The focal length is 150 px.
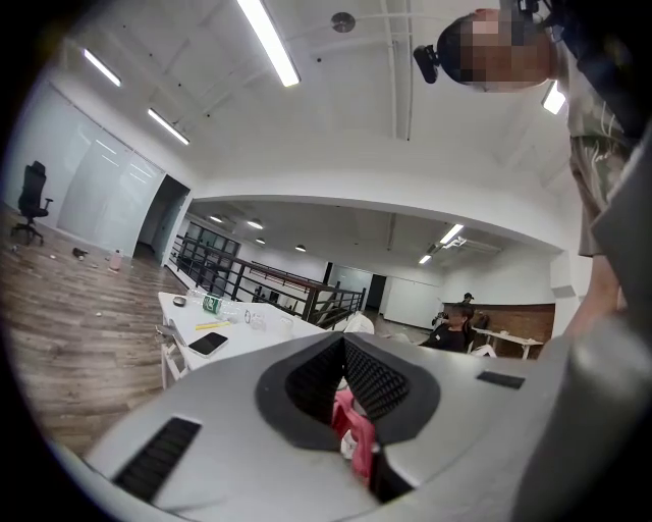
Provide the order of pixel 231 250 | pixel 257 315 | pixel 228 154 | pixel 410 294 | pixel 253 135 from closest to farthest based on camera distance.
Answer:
pixel 257 315 → pixel 253 135 → pixel 228 154 → pixel 410 294 → pixel 231 250

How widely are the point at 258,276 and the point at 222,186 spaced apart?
5.744 m

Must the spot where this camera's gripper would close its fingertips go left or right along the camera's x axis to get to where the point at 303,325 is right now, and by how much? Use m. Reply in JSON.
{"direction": "left", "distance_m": 0.240}

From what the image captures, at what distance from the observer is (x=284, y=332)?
61.9 cm

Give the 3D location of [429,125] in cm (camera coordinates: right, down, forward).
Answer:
(127.7, -182.6, 161.0)

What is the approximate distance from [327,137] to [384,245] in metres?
4.732

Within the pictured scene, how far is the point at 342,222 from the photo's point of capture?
5.537 metres

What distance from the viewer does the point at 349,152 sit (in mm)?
2095

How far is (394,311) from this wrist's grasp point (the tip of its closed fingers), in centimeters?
635.0

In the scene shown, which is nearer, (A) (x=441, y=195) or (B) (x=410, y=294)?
(A) (x=441, y=195)

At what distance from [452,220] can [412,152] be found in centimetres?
113.1

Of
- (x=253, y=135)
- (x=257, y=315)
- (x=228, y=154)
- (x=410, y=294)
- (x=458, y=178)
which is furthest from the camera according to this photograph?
(x=410, y=294)

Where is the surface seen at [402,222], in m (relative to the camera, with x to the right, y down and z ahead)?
(1.895, -0.914, 4.381)

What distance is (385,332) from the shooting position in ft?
13.572

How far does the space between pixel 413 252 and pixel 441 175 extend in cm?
465.2

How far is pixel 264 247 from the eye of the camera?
23.878ft

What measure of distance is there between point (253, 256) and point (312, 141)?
6.639 metres

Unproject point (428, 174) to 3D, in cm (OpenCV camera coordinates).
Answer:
(114.6, -101.8, 169.8)

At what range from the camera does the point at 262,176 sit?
8.238 ft

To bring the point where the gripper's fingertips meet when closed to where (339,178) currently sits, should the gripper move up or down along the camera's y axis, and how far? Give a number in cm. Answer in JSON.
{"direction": "up", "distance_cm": 109.4}

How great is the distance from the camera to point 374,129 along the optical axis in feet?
6.752

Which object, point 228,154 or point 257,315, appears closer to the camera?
point 257,315

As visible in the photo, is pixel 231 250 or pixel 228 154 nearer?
pixel 228 154

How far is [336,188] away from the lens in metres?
1.980

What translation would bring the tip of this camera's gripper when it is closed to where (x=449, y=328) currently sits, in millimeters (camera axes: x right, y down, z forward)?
(1075, 700, 1115)

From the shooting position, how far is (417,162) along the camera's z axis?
178.1 centimetres

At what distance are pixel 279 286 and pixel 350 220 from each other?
4838mm
